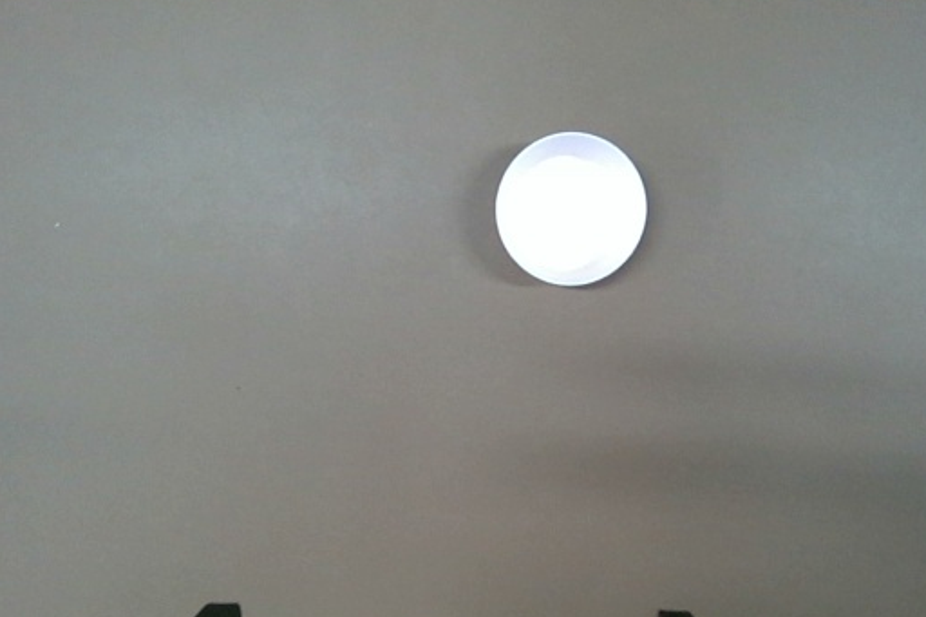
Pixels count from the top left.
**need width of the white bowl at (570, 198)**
It measures about 123 millimetres.

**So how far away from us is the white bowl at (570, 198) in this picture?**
About 597 millimetres from the camera.

